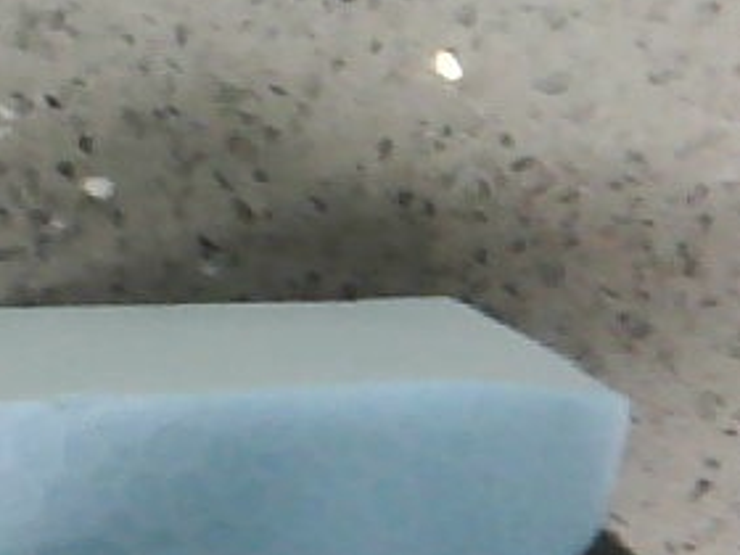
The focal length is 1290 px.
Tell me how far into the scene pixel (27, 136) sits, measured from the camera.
Approx. 15.5 cm.
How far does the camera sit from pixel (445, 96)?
Approx. 17.0 cm.
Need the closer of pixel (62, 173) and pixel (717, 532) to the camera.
Pixel (62, 173).
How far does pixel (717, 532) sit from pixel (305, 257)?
Approx. 7.1 cm.
